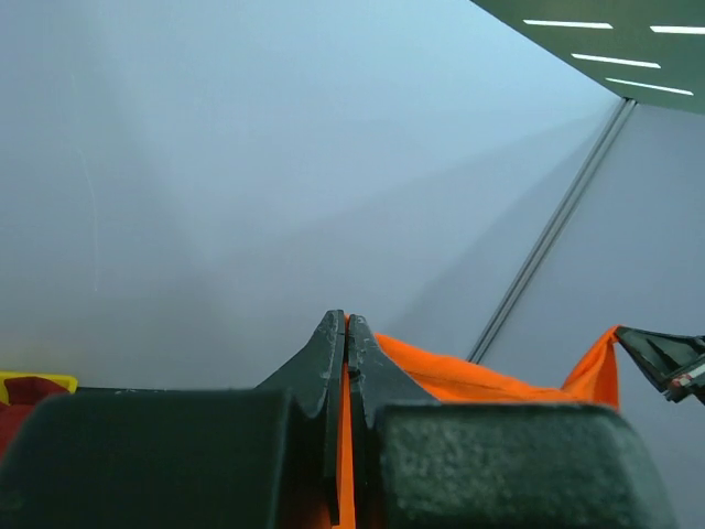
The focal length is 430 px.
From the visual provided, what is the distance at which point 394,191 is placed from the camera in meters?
0.881

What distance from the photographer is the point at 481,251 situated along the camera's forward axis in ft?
3.483

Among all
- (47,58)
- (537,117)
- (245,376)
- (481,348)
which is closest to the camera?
(47,58)

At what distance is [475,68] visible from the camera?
2.655 ft

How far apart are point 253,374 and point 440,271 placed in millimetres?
504

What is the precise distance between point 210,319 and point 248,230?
210mm

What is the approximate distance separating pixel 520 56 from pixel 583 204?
1.322ft

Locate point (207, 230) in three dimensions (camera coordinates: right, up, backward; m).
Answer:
(-0.266, 0.068, -0.779)

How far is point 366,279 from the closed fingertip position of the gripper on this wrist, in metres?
0.824

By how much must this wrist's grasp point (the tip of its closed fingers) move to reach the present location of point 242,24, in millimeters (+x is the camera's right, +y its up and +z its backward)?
(-164, 382, -485)

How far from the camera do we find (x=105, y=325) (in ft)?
2.638

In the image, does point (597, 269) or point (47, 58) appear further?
point (597, 269)

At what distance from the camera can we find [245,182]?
2.487ft

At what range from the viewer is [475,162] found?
92.0 centimetres

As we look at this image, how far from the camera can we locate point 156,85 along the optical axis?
2.080ft

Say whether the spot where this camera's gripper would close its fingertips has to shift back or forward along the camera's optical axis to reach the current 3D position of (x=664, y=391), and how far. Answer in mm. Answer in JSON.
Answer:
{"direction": "forward", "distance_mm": 341}

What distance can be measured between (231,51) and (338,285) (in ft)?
1.649

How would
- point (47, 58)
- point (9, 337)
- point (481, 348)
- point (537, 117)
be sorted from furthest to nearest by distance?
point (481, 348)
point (537, 117)
point (9, 337)
point (47, 58)

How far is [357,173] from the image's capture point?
82.9cm

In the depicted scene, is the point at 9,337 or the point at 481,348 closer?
the point at 9,337

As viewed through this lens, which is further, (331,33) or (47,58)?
(331,33)

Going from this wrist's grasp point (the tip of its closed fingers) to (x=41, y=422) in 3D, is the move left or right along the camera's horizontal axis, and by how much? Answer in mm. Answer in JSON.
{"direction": "left", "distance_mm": 22}

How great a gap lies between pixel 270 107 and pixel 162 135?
0.177m

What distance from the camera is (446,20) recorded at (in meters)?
0.744

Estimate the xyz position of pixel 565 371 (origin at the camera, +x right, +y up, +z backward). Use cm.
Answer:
(49.7, -24.3, -100.3)

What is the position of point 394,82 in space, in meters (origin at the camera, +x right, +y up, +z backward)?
(0.073, 0.333, -0.764)

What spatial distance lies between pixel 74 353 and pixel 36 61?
1.680 feet
